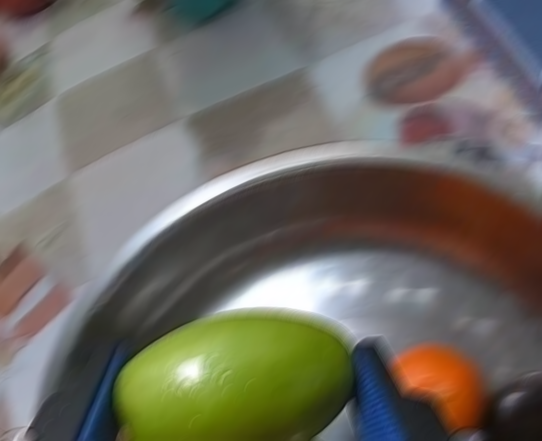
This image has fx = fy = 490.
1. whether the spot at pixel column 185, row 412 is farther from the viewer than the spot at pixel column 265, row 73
No.
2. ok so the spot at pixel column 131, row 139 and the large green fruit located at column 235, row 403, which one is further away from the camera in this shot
The spot at pixel column 131, row 139, I'd say.
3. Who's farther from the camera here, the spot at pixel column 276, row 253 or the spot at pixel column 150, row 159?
Looks like the spot at pixel column 150, row 159.
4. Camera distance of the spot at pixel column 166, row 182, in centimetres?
23 centimeters or so.
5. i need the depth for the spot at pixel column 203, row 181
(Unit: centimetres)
That's 22 centimeters.
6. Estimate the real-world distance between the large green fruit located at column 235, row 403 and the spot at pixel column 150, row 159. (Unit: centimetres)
Straight line: 16 centimeters.
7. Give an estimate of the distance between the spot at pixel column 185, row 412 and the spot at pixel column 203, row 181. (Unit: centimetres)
roughly 14 centimeters
